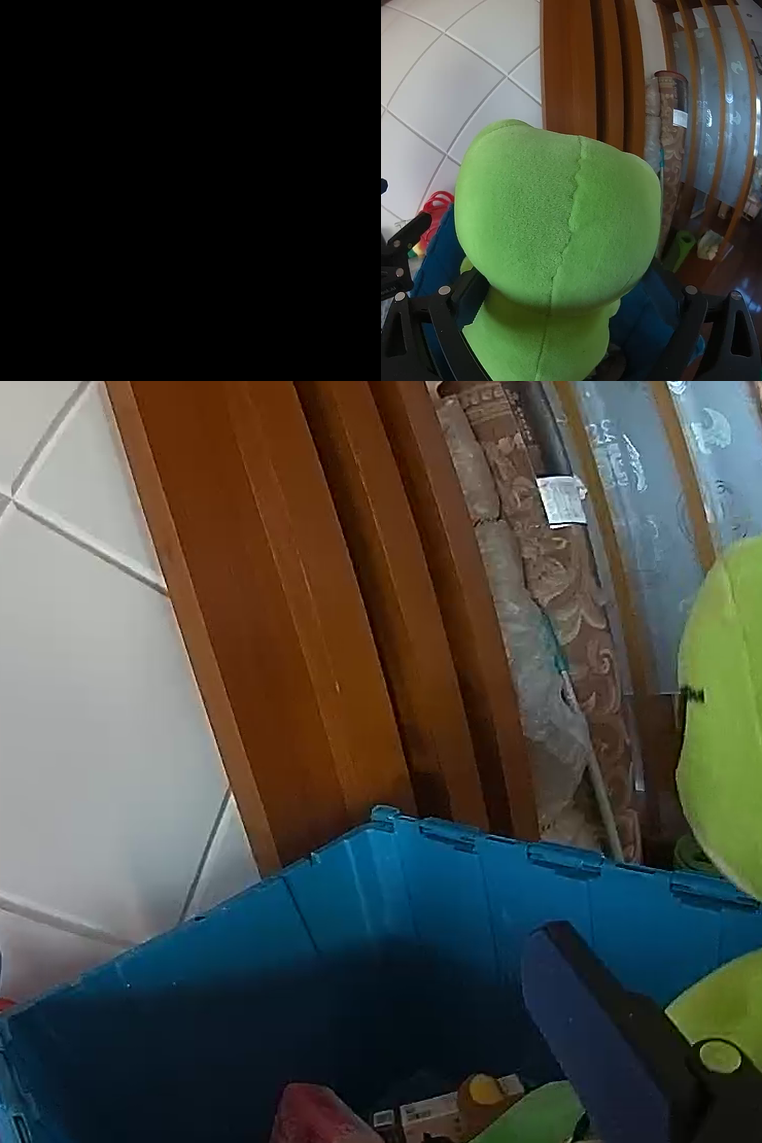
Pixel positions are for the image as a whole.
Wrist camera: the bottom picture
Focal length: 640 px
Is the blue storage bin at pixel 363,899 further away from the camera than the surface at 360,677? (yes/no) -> No
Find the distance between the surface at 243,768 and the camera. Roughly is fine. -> 71 centimeters
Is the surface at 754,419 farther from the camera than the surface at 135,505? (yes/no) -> Yes
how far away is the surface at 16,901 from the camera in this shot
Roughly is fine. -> 61 centimeters
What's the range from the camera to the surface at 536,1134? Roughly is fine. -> 37 centimeters
